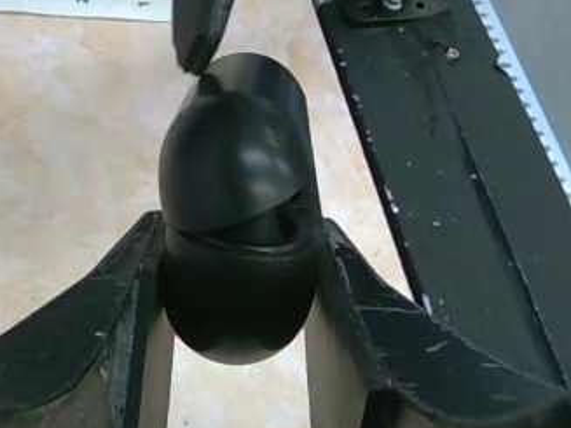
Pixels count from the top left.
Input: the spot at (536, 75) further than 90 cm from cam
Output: no
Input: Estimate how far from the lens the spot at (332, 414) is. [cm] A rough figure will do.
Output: 10 cm
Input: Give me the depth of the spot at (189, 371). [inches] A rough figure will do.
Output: 15 in
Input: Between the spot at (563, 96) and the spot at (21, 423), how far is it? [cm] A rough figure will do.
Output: 51 cm
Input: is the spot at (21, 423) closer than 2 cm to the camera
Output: no
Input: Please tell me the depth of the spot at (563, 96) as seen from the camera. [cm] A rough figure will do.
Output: 51 cm
